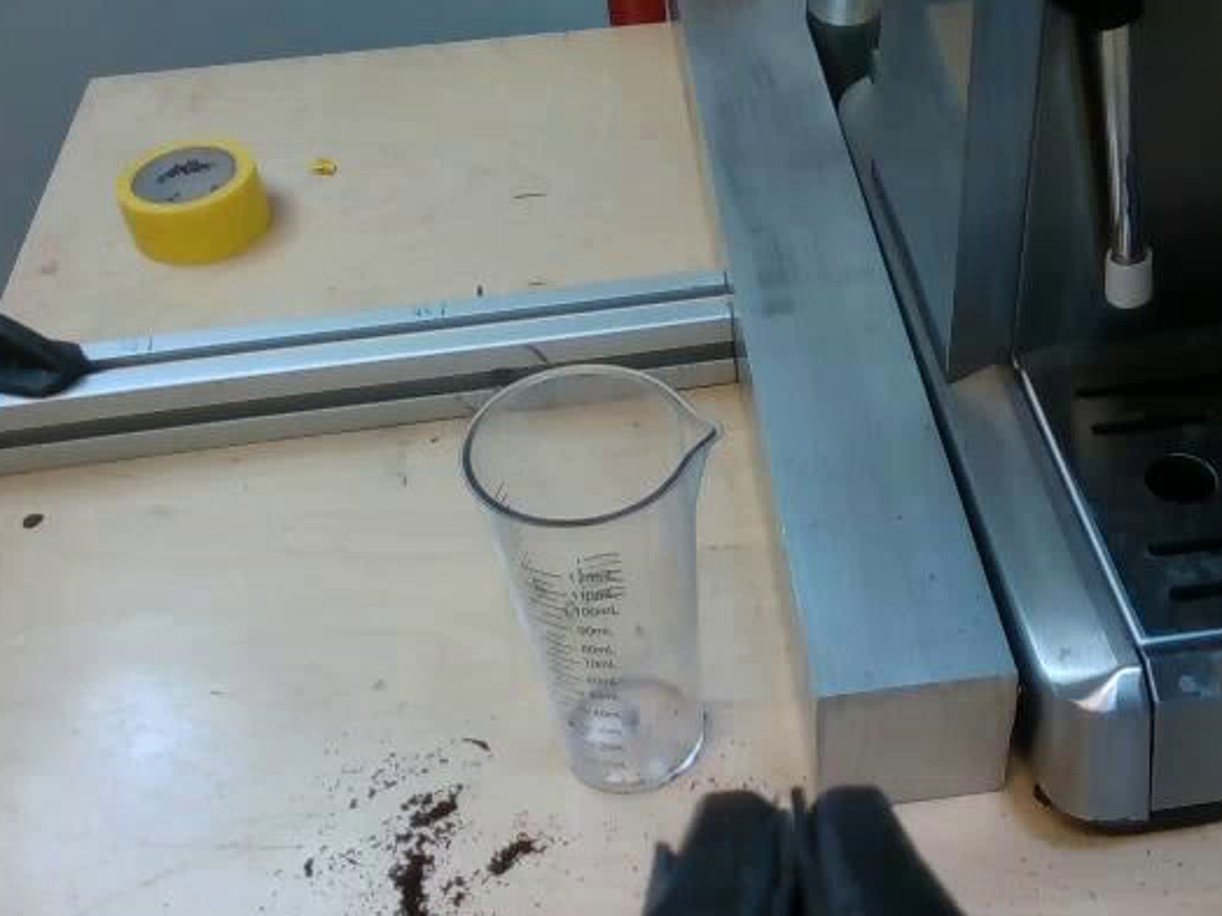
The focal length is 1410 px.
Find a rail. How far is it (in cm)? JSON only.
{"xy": [360, 368], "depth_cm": 48.3}
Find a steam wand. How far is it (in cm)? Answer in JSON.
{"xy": [1122, 155], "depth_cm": 36.5}
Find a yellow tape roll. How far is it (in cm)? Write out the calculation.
Location: (197, 197)
Edge pixels: (130, 224), (261, 180)
Span in pixels = sqrt((261 - 130)^2 + (224 - 180)^2) = 138 px
Physical span: about 5.3 cm
Depth = focal length * physical span / span in pixels = 1410 * 5.3 / 138 = 54.2 cm
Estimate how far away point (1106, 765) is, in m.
0.348
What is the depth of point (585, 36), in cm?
67.5
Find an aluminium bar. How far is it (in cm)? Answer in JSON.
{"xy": [839, 435], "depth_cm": 40.8}
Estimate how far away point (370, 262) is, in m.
0.560
